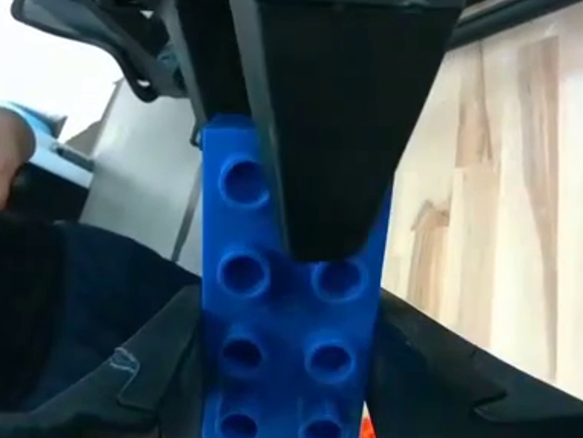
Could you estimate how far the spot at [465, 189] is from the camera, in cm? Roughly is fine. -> 48
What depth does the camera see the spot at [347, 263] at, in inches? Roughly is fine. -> 3
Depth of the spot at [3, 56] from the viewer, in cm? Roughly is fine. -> 324
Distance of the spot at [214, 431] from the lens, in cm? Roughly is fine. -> 9
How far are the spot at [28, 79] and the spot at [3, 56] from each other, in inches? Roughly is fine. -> 8
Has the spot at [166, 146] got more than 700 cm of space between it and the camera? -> No.
